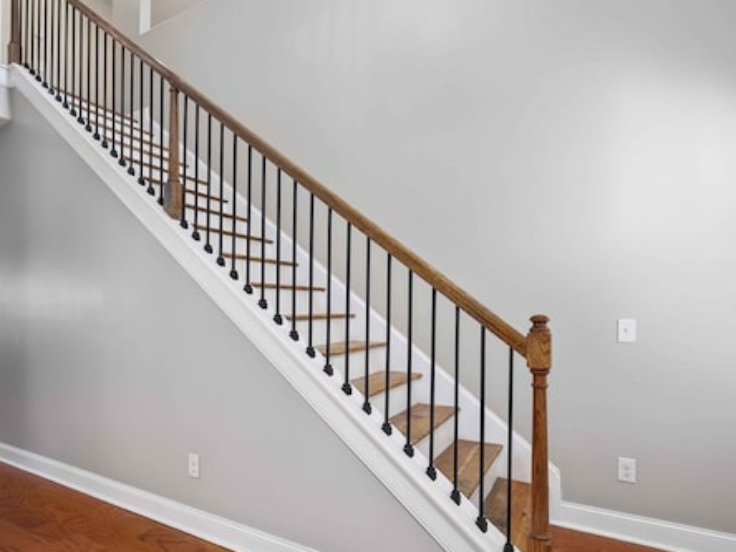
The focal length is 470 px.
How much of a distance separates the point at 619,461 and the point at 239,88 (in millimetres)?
3611

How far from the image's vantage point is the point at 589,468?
7.97 feet

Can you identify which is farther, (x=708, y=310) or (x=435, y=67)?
(x=435, y=67)

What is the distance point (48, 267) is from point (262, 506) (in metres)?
2.16

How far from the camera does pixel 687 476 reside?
225 centimetres

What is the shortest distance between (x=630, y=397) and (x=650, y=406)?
9cm

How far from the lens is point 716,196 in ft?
7.44

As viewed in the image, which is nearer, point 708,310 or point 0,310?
point 708,310

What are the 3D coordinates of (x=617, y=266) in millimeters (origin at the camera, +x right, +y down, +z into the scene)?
(1234, -42, 2413)

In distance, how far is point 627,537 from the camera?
2.32 metres

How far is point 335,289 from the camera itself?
3.20 metres

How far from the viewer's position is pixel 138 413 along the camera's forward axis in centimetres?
254

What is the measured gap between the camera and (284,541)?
2029 millimetres

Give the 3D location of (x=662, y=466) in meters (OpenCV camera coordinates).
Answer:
(1.42, 0.93, 2.30)

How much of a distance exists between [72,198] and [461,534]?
114 inches

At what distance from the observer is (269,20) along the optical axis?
3683 millimetres

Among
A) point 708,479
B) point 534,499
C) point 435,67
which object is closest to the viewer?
point 534,499

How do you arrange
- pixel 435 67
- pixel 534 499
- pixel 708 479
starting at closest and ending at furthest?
pixel 534 499 → pixel 708 479 → pixel 435 67

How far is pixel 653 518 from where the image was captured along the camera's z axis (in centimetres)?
230

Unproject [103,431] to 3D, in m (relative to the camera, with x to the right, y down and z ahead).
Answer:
(-1.57, 0.93, 2.69)

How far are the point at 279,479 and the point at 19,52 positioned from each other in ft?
11.7

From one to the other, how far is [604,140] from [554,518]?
6.45 feet

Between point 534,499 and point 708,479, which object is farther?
point 708,479
